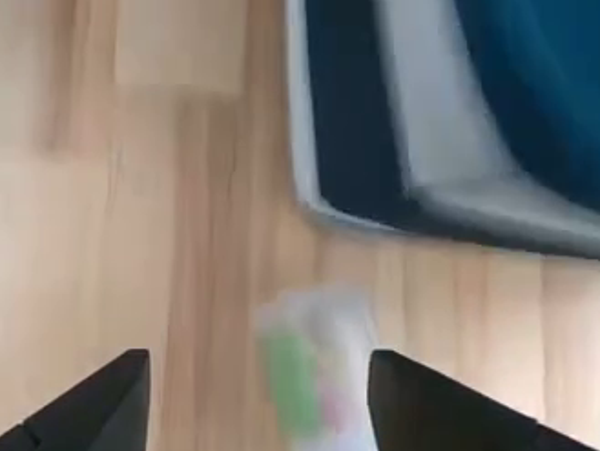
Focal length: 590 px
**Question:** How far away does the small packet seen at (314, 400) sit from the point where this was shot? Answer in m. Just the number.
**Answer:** 0.162

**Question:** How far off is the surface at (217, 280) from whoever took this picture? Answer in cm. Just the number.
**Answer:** 18.6

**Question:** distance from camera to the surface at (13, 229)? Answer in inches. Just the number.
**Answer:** 6.5

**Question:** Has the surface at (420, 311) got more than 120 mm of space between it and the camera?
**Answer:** Yes

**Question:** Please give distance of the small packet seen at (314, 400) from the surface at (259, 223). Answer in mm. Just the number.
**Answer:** 61

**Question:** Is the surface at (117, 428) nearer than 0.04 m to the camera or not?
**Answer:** No

